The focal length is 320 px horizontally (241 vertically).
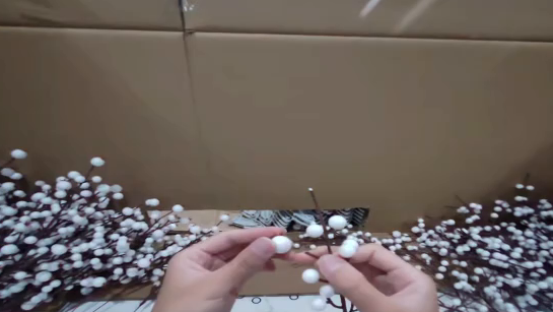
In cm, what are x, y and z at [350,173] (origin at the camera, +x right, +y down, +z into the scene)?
(12.8, 4.2, 54.5)

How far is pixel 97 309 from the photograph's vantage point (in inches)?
16.82

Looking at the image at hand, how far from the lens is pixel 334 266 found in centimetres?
19.1

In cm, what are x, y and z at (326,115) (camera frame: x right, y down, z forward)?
(7.6, -7.8, 49.4)

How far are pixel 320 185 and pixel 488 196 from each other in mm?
328

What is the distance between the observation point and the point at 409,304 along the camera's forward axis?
17.4cm

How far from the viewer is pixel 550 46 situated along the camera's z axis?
43.9 cm

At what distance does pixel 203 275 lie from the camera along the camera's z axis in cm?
20.8

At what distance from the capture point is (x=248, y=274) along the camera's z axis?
0.687 feet

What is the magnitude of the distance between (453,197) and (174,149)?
1.649ft

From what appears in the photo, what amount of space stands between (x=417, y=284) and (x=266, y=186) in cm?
38.8

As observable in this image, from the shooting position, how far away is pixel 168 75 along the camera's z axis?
0.464 meters

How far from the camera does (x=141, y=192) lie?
0.552m

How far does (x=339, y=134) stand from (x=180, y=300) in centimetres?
39.1

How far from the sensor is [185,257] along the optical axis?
0.228m

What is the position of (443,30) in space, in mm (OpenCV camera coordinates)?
(216, -211, 431)
